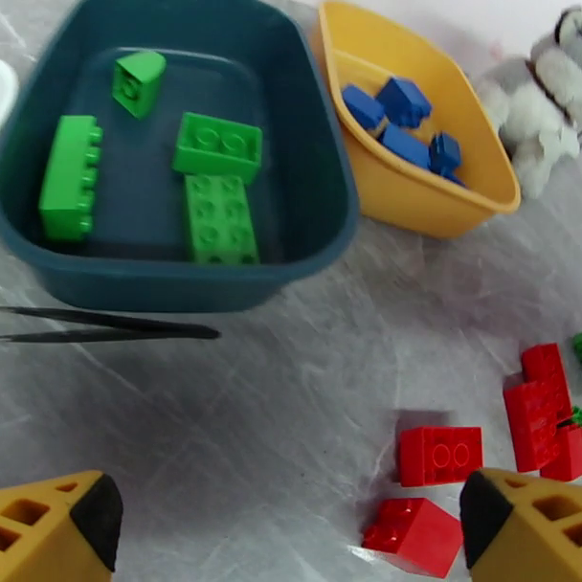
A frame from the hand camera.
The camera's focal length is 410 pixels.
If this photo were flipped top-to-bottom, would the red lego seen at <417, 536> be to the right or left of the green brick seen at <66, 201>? right
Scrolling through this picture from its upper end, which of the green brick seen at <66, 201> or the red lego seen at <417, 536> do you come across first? the green brick
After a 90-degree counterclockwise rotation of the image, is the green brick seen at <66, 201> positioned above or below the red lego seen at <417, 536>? below
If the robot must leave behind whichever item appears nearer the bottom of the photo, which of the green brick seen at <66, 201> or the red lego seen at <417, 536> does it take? the green brick
